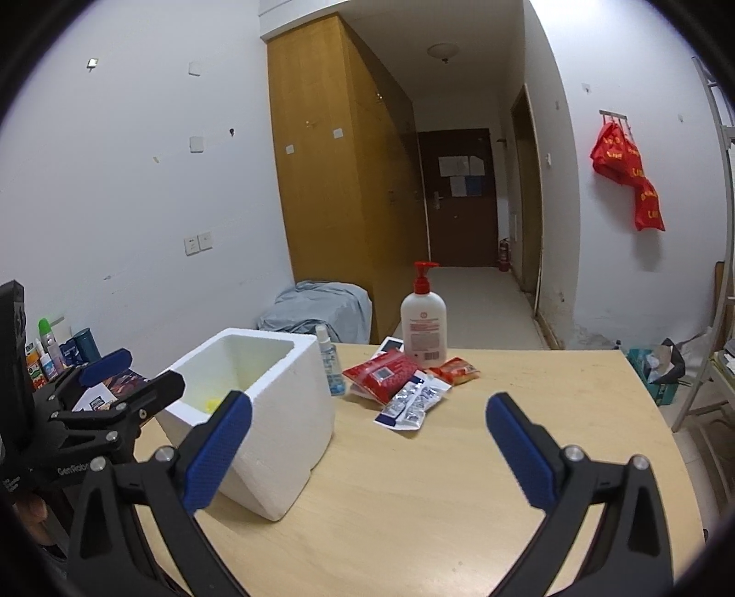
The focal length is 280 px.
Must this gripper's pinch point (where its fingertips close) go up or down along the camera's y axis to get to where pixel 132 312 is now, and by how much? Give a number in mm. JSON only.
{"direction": "up", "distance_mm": 40}

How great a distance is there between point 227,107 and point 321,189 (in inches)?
32.90

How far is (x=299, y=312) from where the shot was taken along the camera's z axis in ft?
5.205

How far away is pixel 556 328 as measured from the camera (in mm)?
1642

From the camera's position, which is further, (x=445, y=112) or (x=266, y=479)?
(x=445, y=112)

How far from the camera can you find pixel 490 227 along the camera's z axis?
365.5 centimetres

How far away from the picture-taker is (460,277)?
3.537 metres

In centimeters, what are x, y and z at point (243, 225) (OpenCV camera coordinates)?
(-72.7, -50.6, 147.0)

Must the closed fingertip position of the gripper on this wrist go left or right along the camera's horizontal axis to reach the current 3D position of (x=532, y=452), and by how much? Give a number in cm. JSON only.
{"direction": "right", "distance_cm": 5.1}

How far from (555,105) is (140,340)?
2493mm

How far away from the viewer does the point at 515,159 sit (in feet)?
8.183

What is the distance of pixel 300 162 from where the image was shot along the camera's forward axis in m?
1.628

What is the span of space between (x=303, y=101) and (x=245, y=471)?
78.47 inches

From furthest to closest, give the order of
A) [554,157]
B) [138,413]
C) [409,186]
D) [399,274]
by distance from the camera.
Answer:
[409,186] > [399,274] > [554,157] > [138,413]

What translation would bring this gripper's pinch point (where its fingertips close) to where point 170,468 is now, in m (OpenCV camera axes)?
(-0.059, 0.009, -0.072)

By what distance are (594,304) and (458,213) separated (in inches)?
112.06

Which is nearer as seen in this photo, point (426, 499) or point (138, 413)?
point (138, 413)

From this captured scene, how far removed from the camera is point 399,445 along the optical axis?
0.357 m

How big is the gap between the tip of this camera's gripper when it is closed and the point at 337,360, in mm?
354

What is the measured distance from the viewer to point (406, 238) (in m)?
2.700

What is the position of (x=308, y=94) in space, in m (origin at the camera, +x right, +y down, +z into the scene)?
(-0.395, -1.432, 1.410)

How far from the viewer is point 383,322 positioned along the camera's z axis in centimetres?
208.3

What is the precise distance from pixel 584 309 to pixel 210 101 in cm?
244.5

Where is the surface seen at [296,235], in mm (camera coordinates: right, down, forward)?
(-491, -534, 1852)

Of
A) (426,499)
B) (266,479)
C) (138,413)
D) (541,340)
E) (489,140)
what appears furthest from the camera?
(489,140)

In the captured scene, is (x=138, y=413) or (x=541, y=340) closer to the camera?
(x=138, y=413)

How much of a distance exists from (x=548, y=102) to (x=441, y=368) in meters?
1.895
